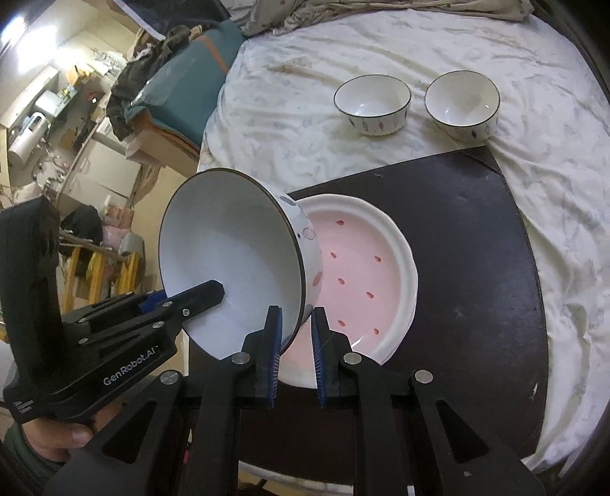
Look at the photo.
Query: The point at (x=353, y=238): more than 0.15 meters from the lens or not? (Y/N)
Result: Y
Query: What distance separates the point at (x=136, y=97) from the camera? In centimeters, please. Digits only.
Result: 35.4
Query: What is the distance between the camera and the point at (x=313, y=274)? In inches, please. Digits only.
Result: 4.4
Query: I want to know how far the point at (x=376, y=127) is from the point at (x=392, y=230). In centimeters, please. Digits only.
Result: 16.2
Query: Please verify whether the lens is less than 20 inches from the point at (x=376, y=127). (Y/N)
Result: Y
